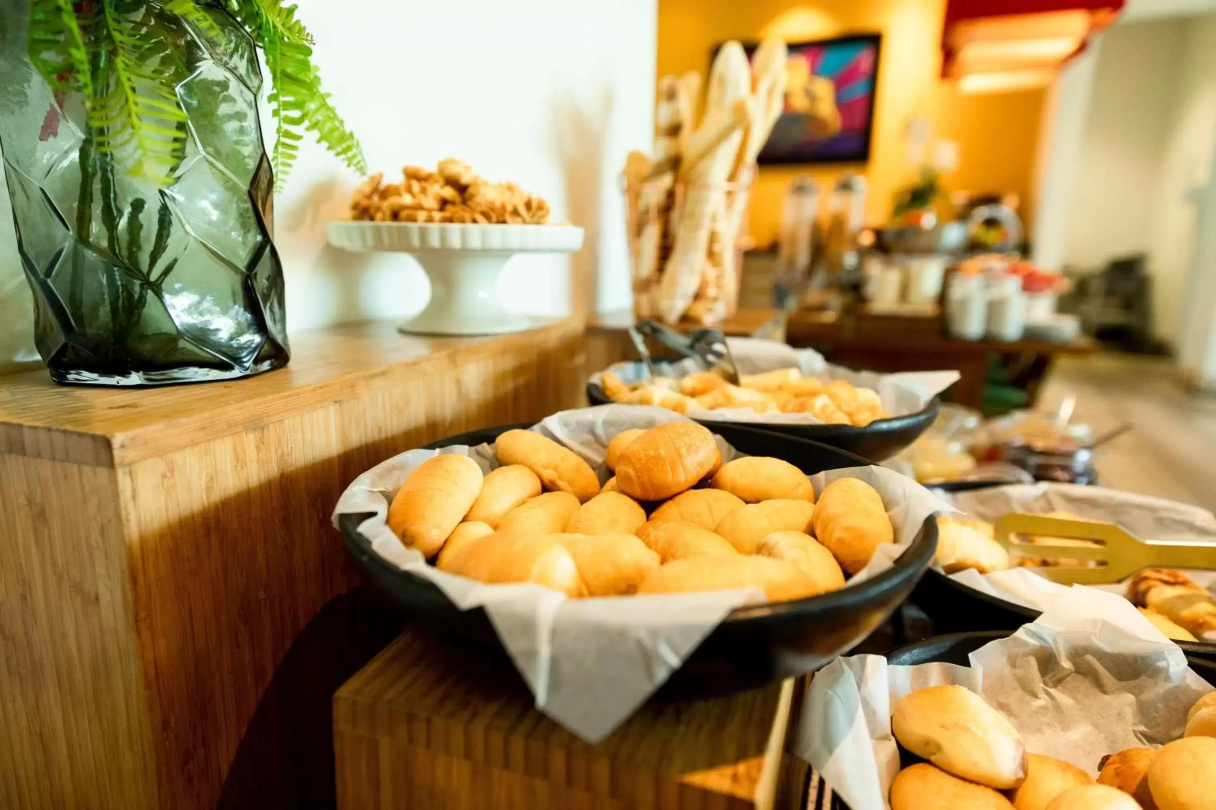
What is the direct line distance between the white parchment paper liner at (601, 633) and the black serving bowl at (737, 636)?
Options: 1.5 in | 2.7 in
2.7 in
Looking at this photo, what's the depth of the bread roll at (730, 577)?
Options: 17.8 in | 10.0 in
17.8 in
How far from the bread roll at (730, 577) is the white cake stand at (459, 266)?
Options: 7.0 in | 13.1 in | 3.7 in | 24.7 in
24.7 in
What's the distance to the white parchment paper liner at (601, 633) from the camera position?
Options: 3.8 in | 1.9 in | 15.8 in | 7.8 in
15.8 in
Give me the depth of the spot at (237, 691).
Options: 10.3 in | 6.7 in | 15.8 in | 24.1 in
24.1 in
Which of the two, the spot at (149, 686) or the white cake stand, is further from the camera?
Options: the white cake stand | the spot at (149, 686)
the white cake stand
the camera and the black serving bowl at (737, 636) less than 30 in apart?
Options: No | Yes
Yes
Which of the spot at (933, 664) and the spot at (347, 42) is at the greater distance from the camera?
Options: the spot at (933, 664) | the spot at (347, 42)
the spot at (347, 42)
